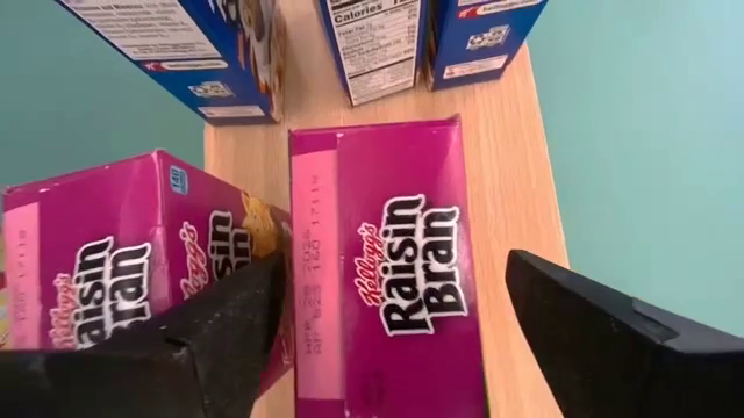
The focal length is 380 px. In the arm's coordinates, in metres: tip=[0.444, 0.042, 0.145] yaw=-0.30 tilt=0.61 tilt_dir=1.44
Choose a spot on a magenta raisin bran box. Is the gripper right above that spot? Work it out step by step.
Magenta raisin bran box: at (396, 273)
Spot straight below the gripper: (409, 275)
Gap right in the picture ≈ -0.003 m
Gap up in the picture ≈ -0.001 m
Picture right, in the arm's axes = (cos(yaw), sin(yaw)) = (cos(-0.30), sin(-0.30)) = (0.955, -0.296)
Picture up, in the arm's axes = (-sin(yaw), cos(yaw)) = (0.296, 0.955)
Move = gap right × picture right + gap up × picture up = -0.003 × (0.955, -0.296) + (-0.001) × (0.296, 0.955) = (-0.003, 0.000) m
Target = tip + move = (0.444, 0.042) + (-0.003, 0.000) = (0.441, 0.042) m
Distance to move = √((-0.003)² + 0.000²) = 0.003 m
Lined up (within 0.02 m)? 0.003 < 0.02, so yes
